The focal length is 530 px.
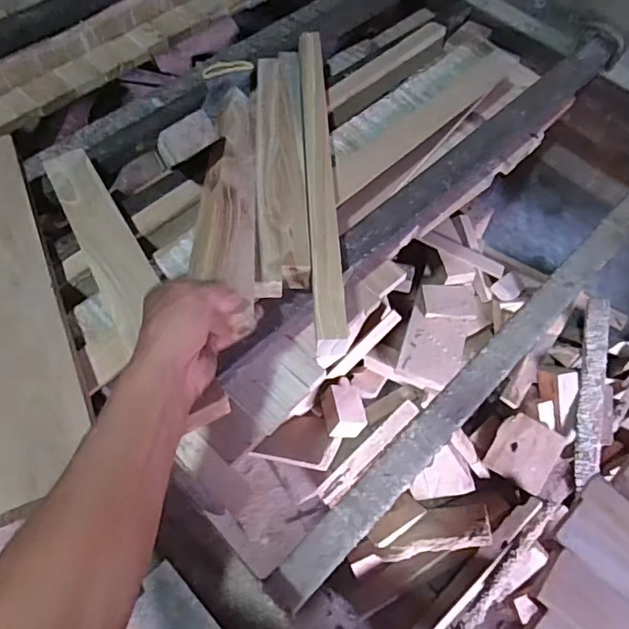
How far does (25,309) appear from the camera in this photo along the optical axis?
0.549m

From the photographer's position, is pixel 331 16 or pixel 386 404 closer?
pixel 331 16

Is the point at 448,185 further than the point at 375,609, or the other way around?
the point at 375,609

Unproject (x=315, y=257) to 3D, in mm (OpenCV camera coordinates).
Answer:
(2, -65, 604)

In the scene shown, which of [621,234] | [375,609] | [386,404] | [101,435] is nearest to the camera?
[101,435]

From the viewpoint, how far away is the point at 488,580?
3.737 feet

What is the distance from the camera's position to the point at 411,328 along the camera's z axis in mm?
1265

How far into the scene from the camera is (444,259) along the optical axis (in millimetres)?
1354

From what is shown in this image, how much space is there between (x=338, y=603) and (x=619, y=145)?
111.1cm

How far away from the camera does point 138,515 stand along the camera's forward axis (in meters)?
0.346

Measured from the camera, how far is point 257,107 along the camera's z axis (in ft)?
2.504

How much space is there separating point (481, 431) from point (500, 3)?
921 millimetres

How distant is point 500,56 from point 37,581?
96.4cm

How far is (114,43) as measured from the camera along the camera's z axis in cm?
101.7

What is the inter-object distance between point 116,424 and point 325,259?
308 millimetres

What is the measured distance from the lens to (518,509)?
1.193m

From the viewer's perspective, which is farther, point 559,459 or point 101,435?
point 559,459

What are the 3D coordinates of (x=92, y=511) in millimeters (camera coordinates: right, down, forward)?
(-137, 121, 328)

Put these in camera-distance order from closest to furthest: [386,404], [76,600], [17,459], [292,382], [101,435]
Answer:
1. [76,600]
2. [101,435]
3. [17,459]
4. [292,382]
5. [386,404]

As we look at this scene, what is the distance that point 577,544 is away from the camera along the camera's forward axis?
0.605m

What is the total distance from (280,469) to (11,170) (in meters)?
0.933

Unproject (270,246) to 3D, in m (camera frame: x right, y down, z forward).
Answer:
(-0.051, -0.078, 0.610)

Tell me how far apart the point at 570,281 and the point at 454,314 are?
1.592 ft
